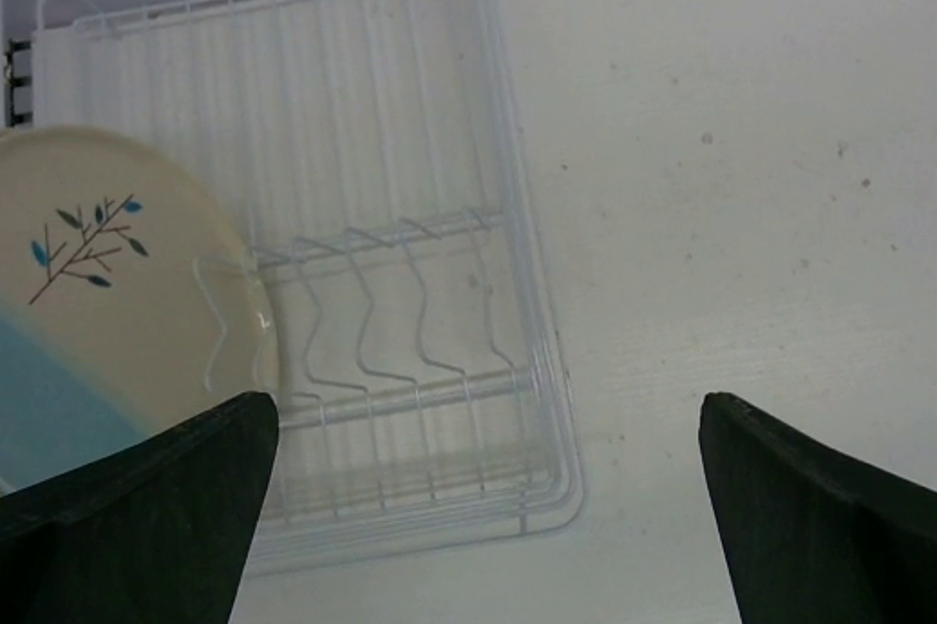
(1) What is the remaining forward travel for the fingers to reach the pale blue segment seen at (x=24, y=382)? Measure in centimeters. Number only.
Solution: 8.5
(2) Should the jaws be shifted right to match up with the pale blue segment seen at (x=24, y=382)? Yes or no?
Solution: No.
